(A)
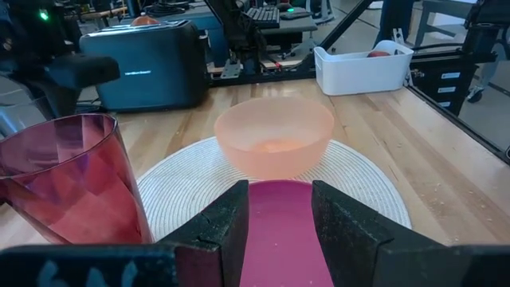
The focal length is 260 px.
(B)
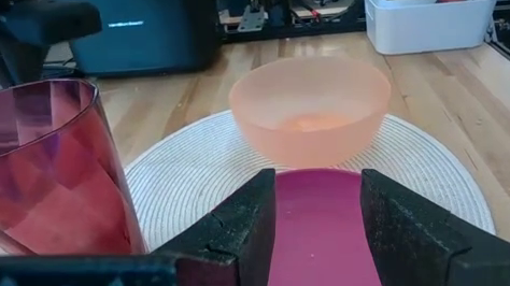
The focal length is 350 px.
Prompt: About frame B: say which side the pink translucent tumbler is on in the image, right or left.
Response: left

